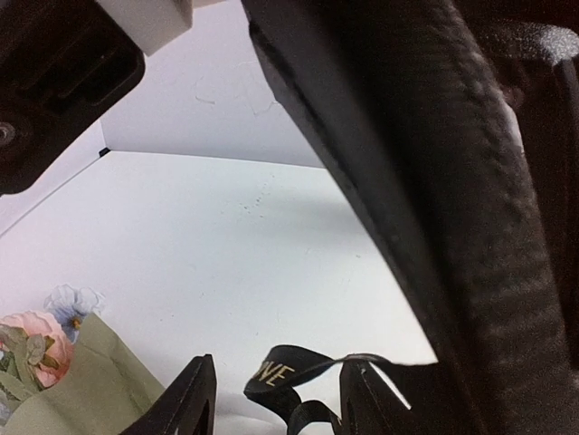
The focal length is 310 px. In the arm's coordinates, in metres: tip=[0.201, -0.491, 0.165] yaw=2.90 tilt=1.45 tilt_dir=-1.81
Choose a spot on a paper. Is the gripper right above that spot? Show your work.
Paper: pixel (107, 389)
Spot straight below the gripper: below the picture
Gap right in the picture ≈ -0.132 m
Gap up in the picture ≈ 0.030 m
Picture right, in the arm's axes = (cos(yaw), sin(yaw)) = (cos(2.90), sin(2.90)) = (-0.971, 0.239)
Picture up, in the arm's axes = (-sin(yaw), cos(yaw)) = (-0.239, -0.971)
Move = gap right · picture right + gap up · picture up = -0.132 · (-0.971, 0.239) + 0.030 · (-0.239, -0.971) = (0.121, -0.061) m
Goal = tip + move = (0.201, -0.491) + (0.121, -0.061) = (0.322, -0.552) m
Length of the move = √(0.121² + (-0.061)²) = 0.136 m
Lined up (within 0.02 m)? 0.136 ≥ 0.02, so no
